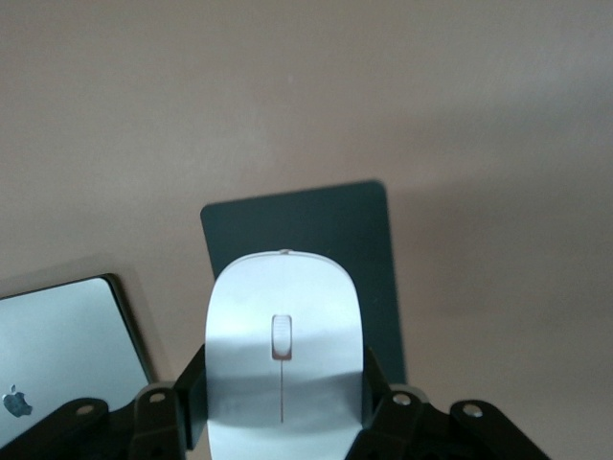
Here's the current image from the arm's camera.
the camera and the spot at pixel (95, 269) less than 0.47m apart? Yes
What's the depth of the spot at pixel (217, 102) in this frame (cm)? 30.5cm
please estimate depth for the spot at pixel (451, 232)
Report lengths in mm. 313mm
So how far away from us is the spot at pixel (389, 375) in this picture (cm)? 34.9cm
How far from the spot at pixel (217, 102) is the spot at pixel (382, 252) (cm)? 18.7cm
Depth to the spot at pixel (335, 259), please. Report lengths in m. 0.327m
